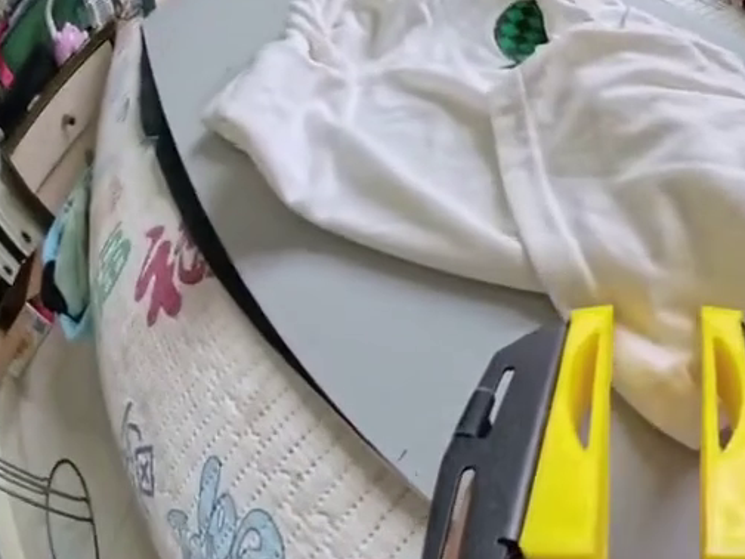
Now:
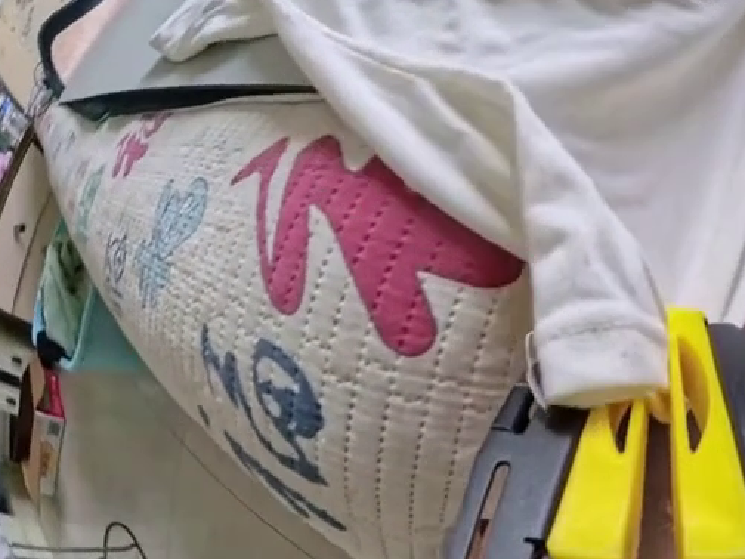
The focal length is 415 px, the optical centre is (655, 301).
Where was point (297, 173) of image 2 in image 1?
out of view
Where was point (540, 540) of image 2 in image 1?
on the gripper
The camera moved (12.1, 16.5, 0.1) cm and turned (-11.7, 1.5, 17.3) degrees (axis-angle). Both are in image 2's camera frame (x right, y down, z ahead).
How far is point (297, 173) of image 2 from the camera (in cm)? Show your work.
Match in image 1: out of view, so can't triangulate
Estimated depth ≈ 14.6 cm
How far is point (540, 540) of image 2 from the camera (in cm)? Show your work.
Match in image 1: it moves with the camera, so can't triangulate
Estimated depth ≈ 6.2 cm
